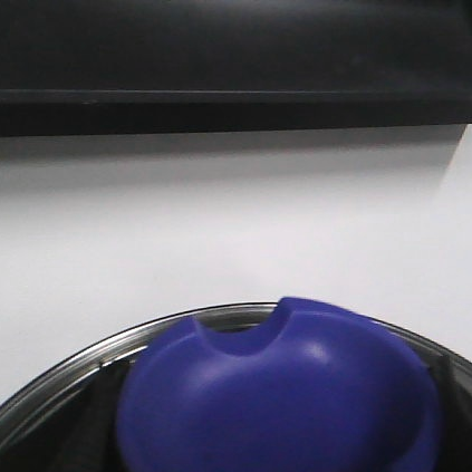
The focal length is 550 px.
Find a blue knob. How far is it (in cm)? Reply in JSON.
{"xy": [294, 424], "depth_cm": 9.2}
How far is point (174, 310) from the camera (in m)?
0.415
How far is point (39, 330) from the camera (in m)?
0.373
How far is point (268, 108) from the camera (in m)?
0.320
